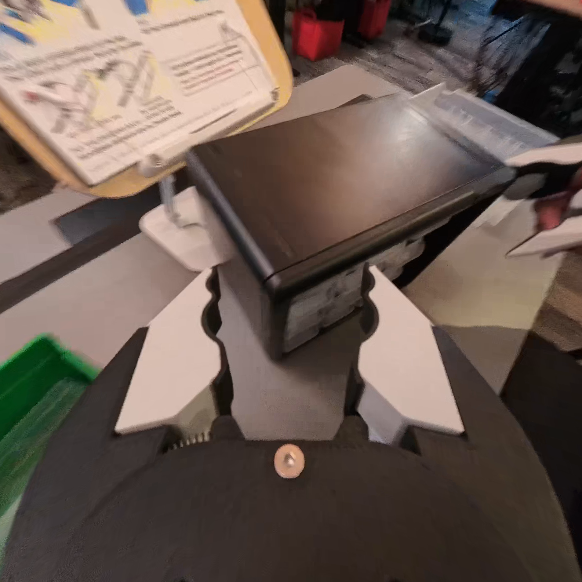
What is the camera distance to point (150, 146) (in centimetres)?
25.7

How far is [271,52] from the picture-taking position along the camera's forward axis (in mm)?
341

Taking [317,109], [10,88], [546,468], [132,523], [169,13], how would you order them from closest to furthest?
[132,523] → [10,88] → [169,13] → [546,468] → [317,109]

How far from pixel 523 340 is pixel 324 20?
3071 millimetres

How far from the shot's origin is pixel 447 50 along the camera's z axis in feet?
8.990

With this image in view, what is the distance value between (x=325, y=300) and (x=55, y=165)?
272 mm

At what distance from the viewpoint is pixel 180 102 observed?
0.895 ft

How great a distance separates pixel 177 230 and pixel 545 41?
1966 millimetres

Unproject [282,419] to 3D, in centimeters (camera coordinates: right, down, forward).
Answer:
(-1.1, 16.0, 30.9)

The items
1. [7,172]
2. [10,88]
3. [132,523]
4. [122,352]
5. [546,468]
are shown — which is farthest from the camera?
[7,172]

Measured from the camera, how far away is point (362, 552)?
3.9cm

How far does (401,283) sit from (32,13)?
47.6 centimetres

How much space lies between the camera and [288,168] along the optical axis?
0.206 m

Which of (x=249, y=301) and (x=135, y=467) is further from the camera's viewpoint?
(x=249, y=301)

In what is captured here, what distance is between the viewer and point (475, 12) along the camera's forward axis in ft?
11.332

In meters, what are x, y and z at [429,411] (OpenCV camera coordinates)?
(0.035, 0.030, 0.062)

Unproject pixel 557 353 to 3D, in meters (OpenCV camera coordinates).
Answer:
(0.447, 0.104, 0.413)

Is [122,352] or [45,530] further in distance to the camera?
[122,352]

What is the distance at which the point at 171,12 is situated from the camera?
0.262 metres

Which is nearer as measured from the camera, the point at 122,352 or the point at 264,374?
the point at 122,352

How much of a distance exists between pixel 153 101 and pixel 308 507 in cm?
35.2

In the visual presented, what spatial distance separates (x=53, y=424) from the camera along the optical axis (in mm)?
276

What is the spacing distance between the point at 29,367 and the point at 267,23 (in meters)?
0.502
